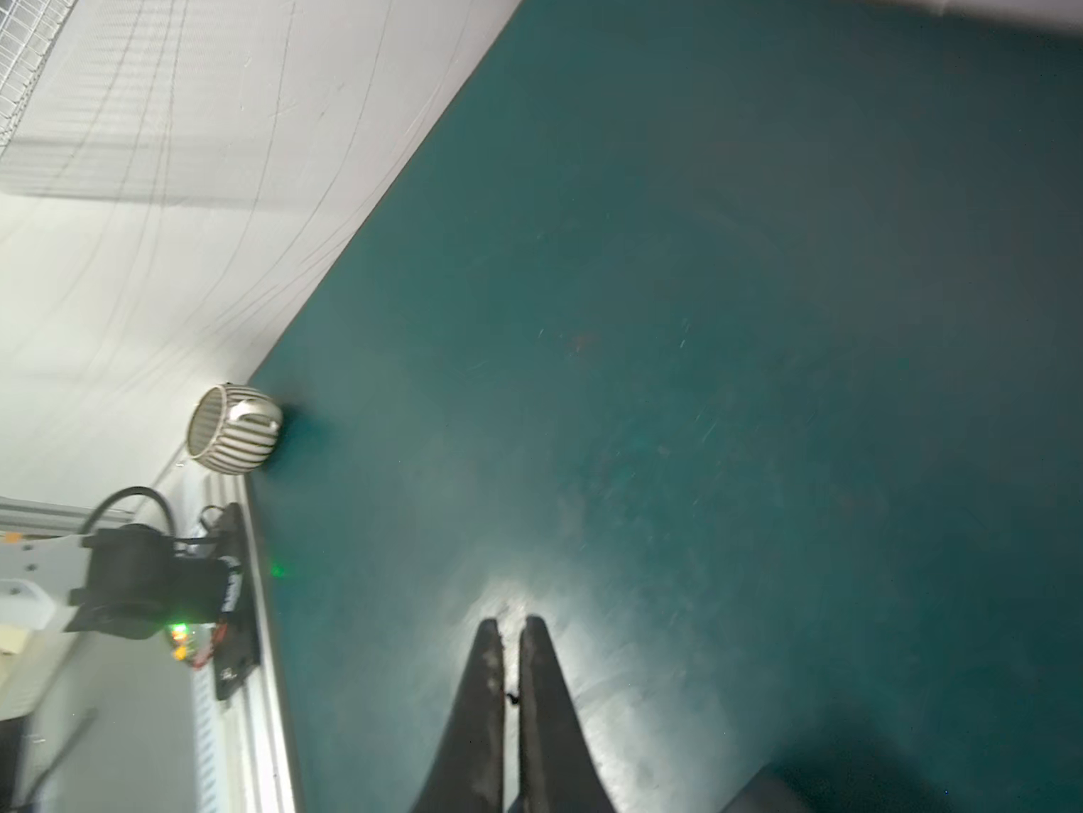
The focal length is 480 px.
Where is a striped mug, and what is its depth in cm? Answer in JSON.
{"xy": [235, 423], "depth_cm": 56.5}
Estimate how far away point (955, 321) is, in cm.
25.9
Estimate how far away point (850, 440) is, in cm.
26.7
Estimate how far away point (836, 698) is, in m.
0.234
